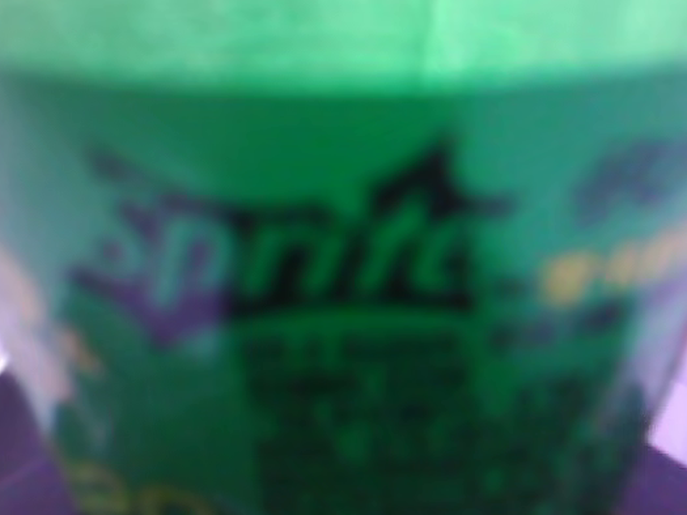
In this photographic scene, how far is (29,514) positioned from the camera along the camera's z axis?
2.57 inches

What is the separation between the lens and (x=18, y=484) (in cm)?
7.2

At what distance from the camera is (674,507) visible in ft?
0.212

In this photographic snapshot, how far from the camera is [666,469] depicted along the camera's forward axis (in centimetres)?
7.2

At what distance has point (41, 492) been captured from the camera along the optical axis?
0.070m
